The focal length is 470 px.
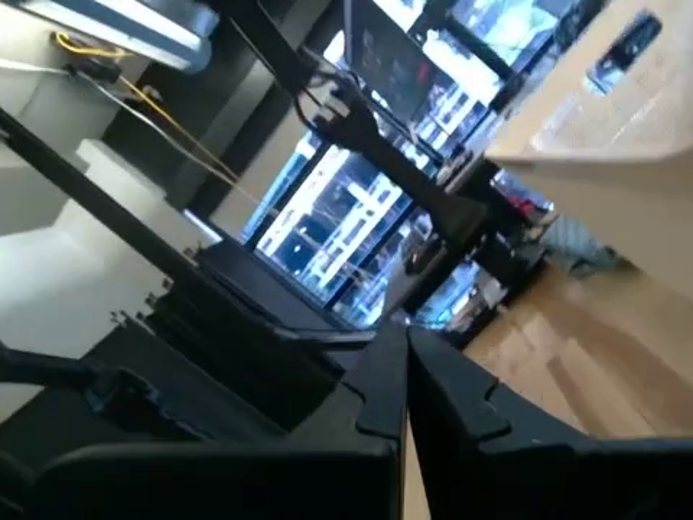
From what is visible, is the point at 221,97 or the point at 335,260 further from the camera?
the point at 335,260

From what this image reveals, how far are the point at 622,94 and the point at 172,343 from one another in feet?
8.56

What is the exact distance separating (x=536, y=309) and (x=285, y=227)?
2.74m

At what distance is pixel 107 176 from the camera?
302.0 centimetres

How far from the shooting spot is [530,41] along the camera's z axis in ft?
9.22

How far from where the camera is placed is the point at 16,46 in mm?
2332

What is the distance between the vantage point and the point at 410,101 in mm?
1275

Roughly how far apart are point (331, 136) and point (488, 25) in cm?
274.8

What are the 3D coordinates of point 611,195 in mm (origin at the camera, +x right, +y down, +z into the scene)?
(120, -29, 206)

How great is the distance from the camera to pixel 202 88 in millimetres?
2907

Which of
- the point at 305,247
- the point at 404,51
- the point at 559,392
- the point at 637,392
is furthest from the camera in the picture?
the point at 305,247

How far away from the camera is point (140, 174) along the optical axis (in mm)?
3112

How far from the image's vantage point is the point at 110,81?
288.2 cm

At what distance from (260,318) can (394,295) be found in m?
0.51

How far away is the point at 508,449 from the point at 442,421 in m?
0.02

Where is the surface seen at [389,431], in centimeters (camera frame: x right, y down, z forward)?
(0.6, 2.2, 6.0)

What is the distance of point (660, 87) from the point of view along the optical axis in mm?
416

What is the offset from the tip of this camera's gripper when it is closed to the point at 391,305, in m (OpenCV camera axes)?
(0.105, 0.100, 1.105)

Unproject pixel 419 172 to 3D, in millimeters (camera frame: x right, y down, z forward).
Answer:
(111, -132, 704)

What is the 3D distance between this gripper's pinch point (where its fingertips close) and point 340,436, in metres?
0.05

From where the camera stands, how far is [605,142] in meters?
0.43

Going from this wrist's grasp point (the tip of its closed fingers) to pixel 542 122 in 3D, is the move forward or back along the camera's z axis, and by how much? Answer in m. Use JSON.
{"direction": "forward", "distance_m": 0.333}

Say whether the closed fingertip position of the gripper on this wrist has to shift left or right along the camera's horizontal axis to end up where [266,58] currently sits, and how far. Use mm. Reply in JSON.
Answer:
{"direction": "left", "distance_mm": 117}

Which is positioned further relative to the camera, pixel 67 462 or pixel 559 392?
pixel 559 392

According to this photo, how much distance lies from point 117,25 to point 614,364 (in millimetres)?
2241

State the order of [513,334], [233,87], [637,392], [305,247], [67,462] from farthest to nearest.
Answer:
[305,247] → [233,87] → [513,334] → [637,392] → [67,462]

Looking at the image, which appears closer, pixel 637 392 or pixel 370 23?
pixel 637 392
